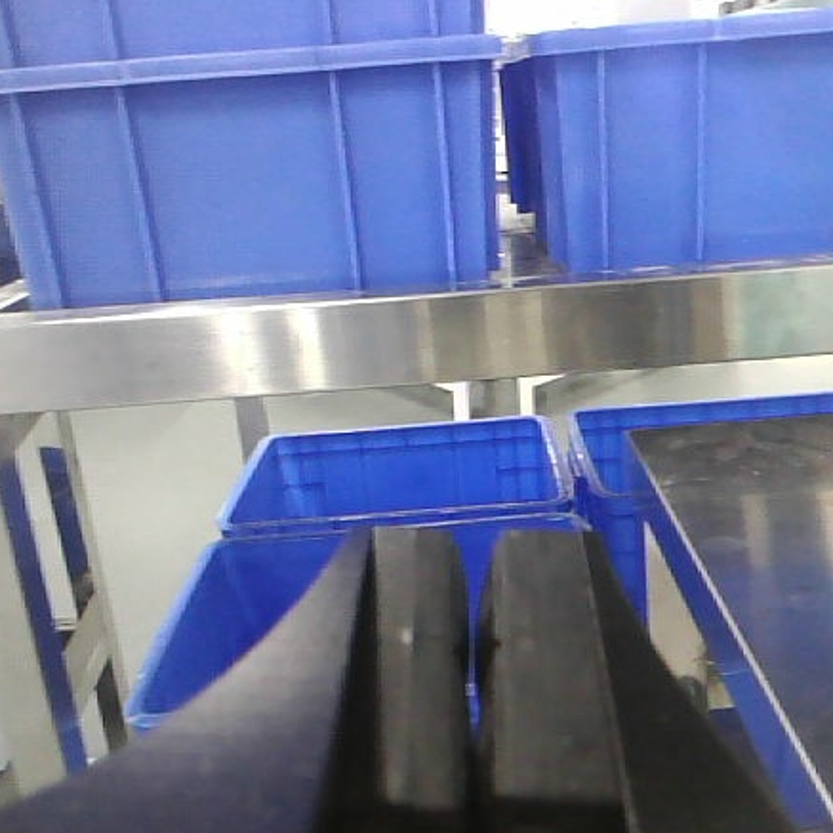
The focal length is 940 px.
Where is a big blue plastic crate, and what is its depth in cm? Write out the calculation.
Location: (315, 168)
Edges: (5, 190), (494, 160)
Apparent size = √((494 - 5)² + (190 - 160)²) = 490 px
Physical size ≈ 32.5 cm
Depth = focal length · physical size / apparent size = 940 · 32.5 / 490 = 62.3 cm
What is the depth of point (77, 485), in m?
1.38
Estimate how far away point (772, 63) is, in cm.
62.3
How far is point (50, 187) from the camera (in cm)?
62.9
